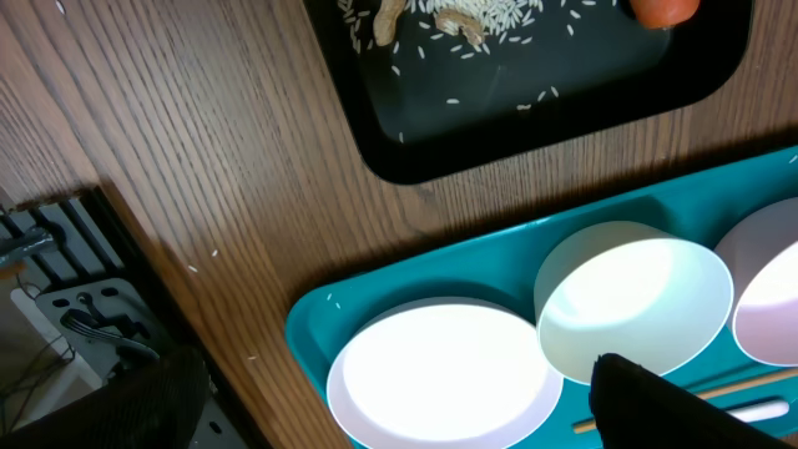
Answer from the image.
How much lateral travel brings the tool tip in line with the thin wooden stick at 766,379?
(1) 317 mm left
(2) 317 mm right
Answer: 2
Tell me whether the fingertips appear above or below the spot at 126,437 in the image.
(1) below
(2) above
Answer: 2
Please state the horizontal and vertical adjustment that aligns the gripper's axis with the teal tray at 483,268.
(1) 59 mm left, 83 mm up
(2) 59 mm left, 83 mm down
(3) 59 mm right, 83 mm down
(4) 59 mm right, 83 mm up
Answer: 3
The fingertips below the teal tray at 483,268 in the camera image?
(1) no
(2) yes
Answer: 2
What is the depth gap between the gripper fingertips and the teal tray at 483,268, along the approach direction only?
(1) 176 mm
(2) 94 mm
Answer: 1
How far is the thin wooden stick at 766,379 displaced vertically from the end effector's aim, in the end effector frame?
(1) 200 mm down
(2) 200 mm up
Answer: 1
